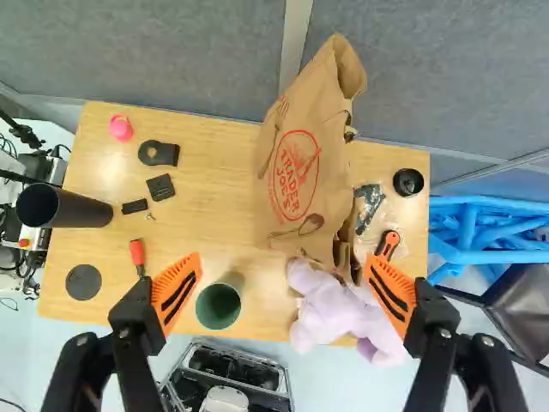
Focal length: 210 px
The black disc @ <82, 282> width?
A) 29.1 centimeters
B) 5.4 centimeters
C) 9.5 centimeters
D) 16.6 centimeters
C) 9.5 centimeters
